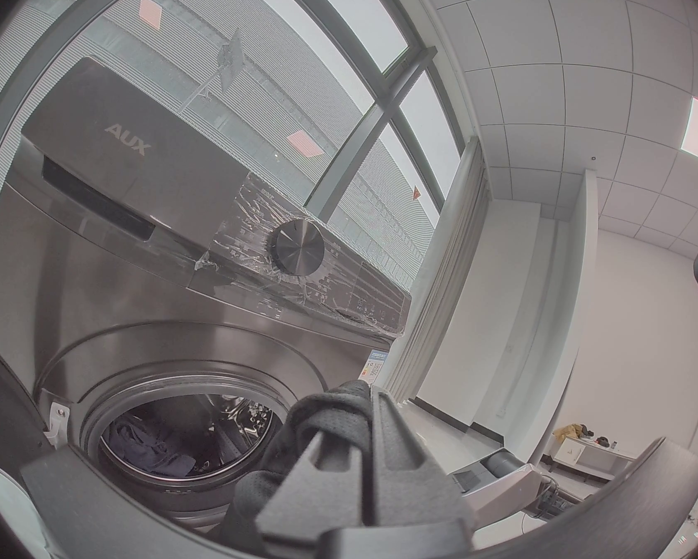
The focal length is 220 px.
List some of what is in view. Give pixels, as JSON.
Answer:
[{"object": "dark cloth", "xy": [329, 417]}]

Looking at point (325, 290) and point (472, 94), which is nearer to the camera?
point (325, 290)

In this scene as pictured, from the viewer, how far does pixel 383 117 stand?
106.0cm

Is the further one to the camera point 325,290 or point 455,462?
point 455,462

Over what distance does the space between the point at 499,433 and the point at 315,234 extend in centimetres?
288.6

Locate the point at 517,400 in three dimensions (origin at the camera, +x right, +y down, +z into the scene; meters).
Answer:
(1.843, 1.357, 1.769)

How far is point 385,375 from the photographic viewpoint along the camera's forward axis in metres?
1.552

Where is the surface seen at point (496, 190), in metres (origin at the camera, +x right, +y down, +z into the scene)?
(1.928, -1.173, 2.302)

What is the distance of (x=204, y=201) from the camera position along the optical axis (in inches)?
6.14

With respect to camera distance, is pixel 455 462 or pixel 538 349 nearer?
pixel 455 462

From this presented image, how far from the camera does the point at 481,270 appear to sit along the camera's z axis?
2.361 m

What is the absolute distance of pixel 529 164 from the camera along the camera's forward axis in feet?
5.403

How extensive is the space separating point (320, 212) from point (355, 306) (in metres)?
0.771

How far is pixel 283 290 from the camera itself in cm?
22.7

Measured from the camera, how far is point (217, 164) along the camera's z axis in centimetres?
16.0

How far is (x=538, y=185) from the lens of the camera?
71.01 inches

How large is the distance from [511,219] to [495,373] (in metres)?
1.938

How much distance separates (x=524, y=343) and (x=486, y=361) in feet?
1.703
